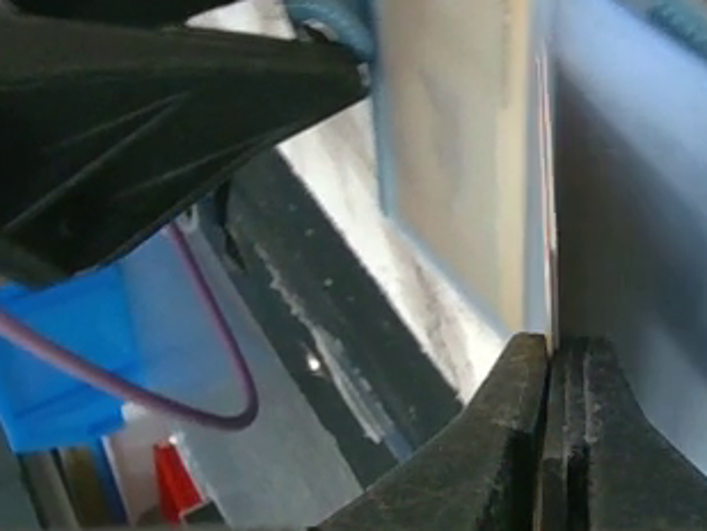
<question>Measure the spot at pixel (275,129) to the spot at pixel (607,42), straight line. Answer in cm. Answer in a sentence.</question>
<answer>My estimate is 10.1 centimeters.</answer>
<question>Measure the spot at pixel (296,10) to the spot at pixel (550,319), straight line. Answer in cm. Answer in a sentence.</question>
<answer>My estimate is 10.1 centimeters.</answer>
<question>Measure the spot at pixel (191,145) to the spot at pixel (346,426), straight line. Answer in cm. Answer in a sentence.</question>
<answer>My estimate is 19.4 centimeters.</answer>
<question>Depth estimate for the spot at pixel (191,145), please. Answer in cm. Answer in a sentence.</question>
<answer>The depth is 23.1 centimeters.</answer>
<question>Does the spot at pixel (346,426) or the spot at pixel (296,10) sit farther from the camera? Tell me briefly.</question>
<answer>the spot at pixel (346,426)</answer>
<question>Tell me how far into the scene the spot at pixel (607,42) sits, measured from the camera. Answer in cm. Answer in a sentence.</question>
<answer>Its depth is about 14.6 centimeters.</answer>
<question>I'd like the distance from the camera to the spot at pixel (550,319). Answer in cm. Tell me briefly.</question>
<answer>Somewhere near 18.1 centimeters.</answer>
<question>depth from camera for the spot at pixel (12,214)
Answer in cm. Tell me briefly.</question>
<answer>22.7 centimeters from the camera.</answer>
